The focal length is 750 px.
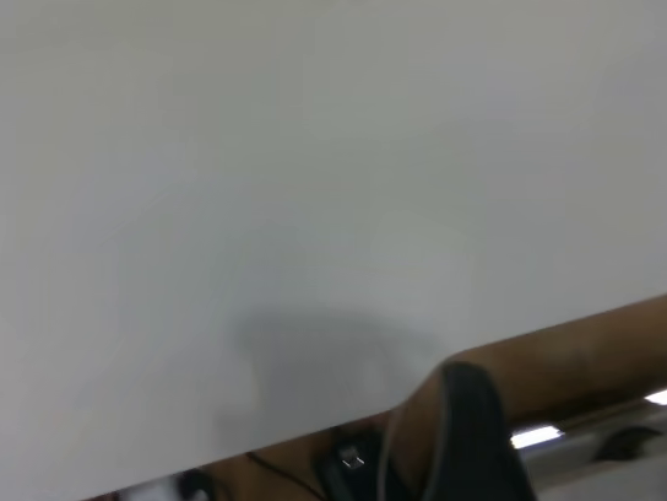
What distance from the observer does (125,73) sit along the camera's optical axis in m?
0.539

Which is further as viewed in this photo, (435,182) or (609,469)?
(609,469)

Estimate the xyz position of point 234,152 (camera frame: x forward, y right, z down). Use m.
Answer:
(0.536, -0.070, -0.070)

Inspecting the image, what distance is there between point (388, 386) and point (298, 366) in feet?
0.210

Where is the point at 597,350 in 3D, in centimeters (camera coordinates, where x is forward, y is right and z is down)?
(115.6, 40.4, 15.3)

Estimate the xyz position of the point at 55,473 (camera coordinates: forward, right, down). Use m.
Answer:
(0.531, -0.193, 0.155)

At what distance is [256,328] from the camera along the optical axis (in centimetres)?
53.1

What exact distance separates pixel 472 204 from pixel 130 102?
25.4cm

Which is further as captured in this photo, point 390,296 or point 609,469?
point 609,469

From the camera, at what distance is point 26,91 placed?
54.1 cm

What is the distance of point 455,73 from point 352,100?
7.6cm

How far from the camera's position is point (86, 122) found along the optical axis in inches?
21.22

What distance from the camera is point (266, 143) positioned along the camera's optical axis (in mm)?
535

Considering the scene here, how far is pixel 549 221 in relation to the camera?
52.7cm

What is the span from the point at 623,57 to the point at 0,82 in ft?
1.449

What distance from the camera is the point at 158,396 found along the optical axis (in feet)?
1.742

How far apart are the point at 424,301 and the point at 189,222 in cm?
17.6

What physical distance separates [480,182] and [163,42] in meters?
0.247

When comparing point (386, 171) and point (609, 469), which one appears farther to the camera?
point (609, 469)

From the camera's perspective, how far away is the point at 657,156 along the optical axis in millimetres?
527

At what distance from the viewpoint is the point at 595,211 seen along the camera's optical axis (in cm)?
52.7
